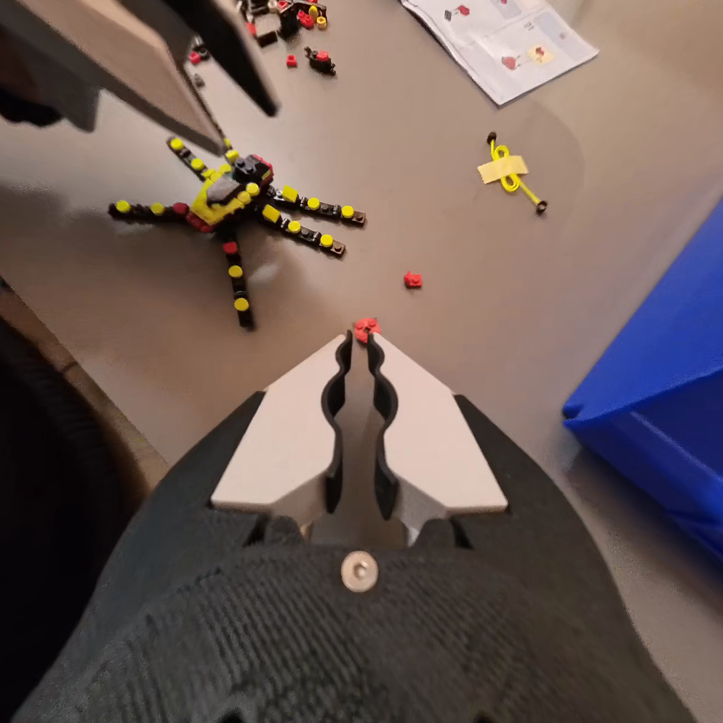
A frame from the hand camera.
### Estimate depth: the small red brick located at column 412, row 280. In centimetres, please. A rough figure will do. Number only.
20

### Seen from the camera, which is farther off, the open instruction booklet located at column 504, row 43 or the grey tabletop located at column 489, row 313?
open instruction booklet

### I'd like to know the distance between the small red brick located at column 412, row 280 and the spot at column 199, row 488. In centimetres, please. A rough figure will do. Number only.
17

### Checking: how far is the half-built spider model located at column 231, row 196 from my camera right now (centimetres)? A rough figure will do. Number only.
19

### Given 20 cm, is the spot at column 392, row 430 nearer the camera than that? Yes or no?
yes

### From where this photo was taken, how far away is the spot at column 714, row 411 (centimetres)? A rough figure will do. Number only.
18

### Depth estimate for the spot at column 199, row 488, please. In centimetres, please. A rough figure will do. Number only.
7

